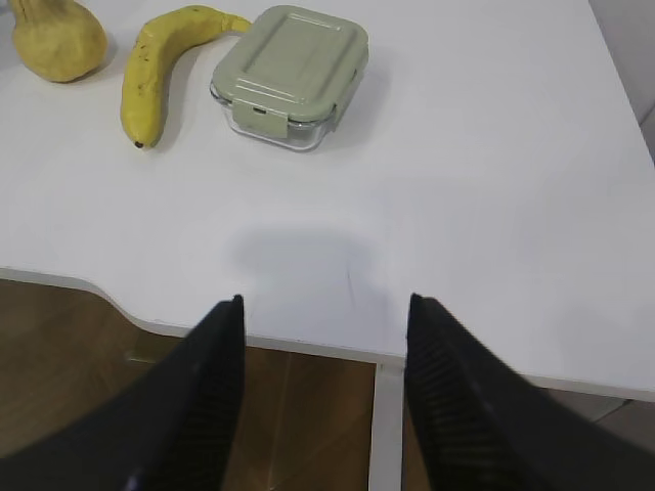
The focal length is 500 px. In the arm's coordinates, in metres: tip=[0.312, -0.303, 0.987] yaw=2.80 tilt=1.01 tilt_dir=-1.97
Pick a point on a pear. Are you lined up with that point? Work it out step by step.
Pear: pixel (56, 39)
Where the gripper would land if lowered vertically: (285, 463)
Gap right in the image ≈ -0.202 m
Gap up in the image ≈ 0.321 m
Image right, in the arm's axes = (cos(yaw), sin(yaw)) = (cos(2.80), sin(2.80)) = (-0.942, 0.335)
Image up, in the arm's axes = (-sin(yaw), cos(yaw)) = (-0.335, -0.942)
Move = gap right × image right + gap up × image up = -0.202 × (-0.942, 0.335) + 0.321 × (-0.335, -0.942) = (0.083, -0.370) m
Goal = tip + move = (0.312, -0.303) + (0.083, -0.370) = (0.395, -0.673) m
Distance to move = √(0.083² + (-0.370)²) = 0.379 m
Lined up (within 0.02 m)? 0.379 ≥ 0.02, so no
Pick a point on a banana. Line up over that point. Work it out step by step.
Banana: pixel (159, 72)
Where the gripper would land if lowered vertically: (285, 463)
Gap right in the image ≈ -0.119 m
Gap up in the image ≈ 0.307 m
Image right, in the arm's axes = (cos(yaw), sin(yaw)) = (cos(2.80), sin(2.80)) = (-0.942, 0.335)
Image up, in the arm's axes = (-sin(yaw), cos(yaw)) = (-0.335, -0.942)
Move = gap right × image right + gap up × image up = -0.119 × (-0.942, 0.335) + 0.307 × (-0.335, -0.942) = (0.009, -0.329) m
Goal = tip + move = (0.312, -0.303) + (0.009, -0.329) = (0.321, -0.632) m
Distance to move = √(0.009² + (-0.329)²) = 0.329 m
Lined up already (within 0.02 m)? 0.329 ≥ 0.02, so no
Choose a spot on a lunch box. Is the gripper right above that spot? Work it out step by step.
Lunch box: pixel (292, 75)
Where the gripper would land if lowered vertically: (285, 463)
Gap right in the image ≈ -0.005 m
Gap up in the image ≈ 0.275 m
Image right, in the arm's axes = (cos(yaw), sin(yaw)) = (cos(2.80), sin(2.80)) = (-0.942, 0.335)
Image up, in the arm's axes = (-sin(yaw), cos(yaw)) = (-0.335, -0.942)
Move = gap right × image right + gap up × image up = -0.005 × (-0.942, 0.335) + 0.275 × (-0.335, -0.942) = (-0.087, -0.261) m
Goal = tip + move = (0.312, -0.303) + (-0.087, -0.261) = (0.225, -0.564) m
Distance to move = √((-0.087)² + (-0.261)²) = 0.275 m
Lined up (within 0.02 m)? 0.275 ≥ 0.02, so no
